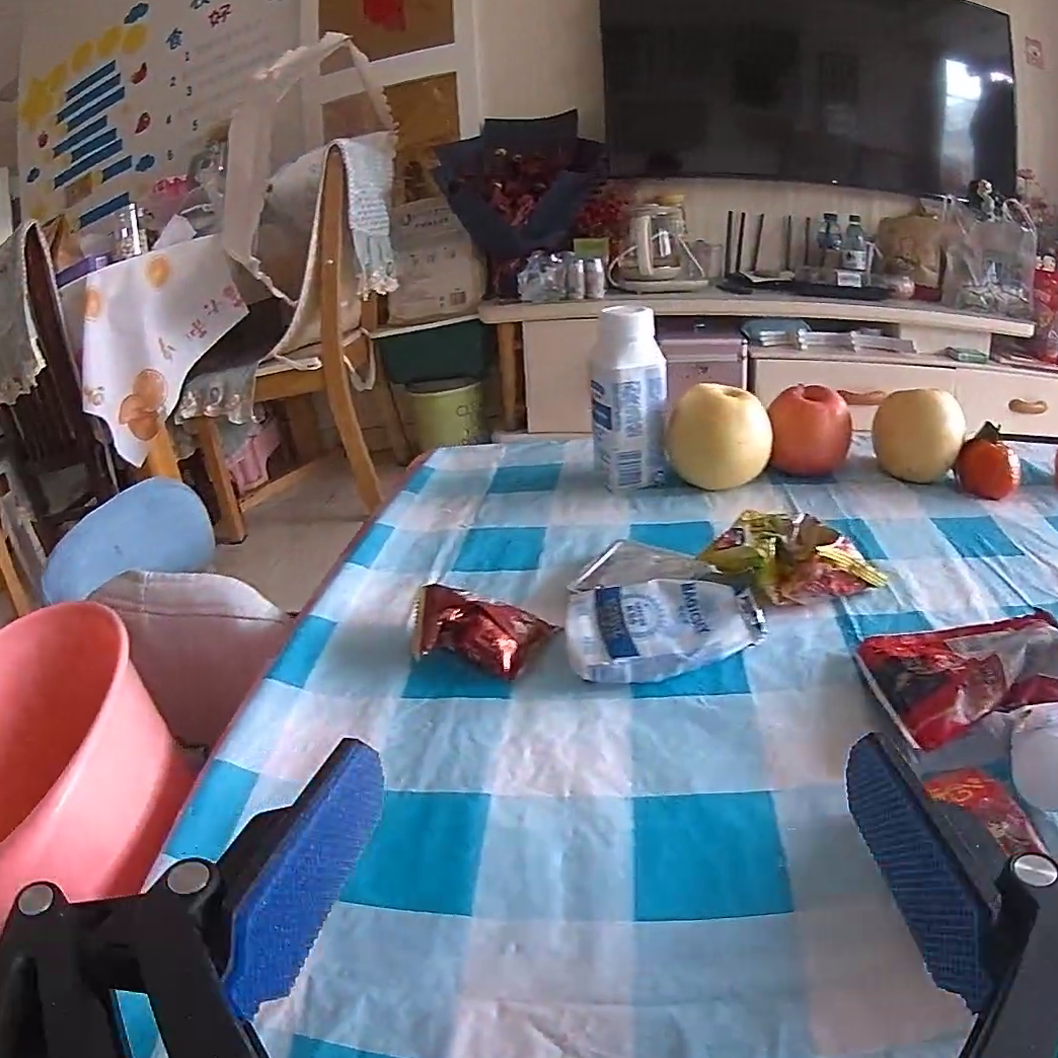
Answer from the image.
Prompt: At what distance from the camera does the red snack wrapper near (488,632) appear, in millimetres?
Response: Roughly 291 mm.

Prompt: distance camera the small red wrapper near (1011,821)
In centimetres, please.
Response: Roughly 18 cm.

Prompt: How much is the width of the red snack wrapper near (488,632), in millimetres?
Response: Roughly 34 mm.

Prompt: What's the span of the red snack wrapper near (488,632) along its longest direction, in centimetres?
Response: Roughly 7 cm.

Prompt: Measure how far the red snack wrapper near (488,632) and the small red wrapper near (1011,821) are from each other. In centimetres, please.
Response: Roughly 24 cm.

